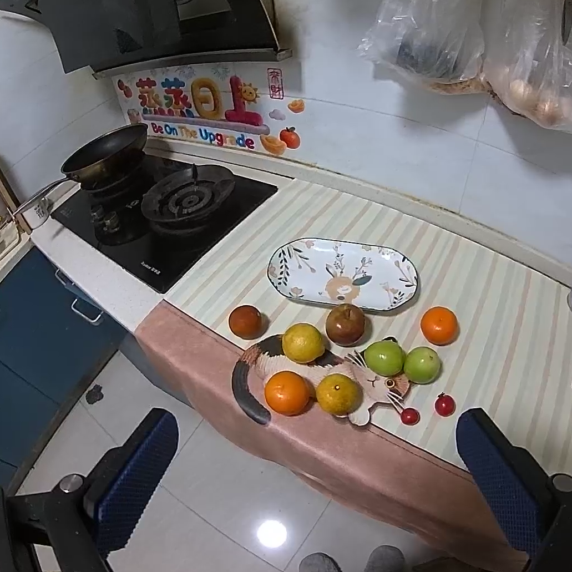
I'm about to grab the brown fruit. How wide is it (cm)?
6.5

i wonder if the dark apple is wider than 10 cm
no

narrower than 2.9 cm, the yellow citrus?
no

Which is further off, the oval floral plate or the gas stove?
gas stove

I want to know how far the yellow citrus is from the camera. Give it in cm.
50.8

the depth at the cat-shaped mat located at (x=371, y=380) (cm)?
52.3

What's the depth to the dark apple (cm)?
52.5

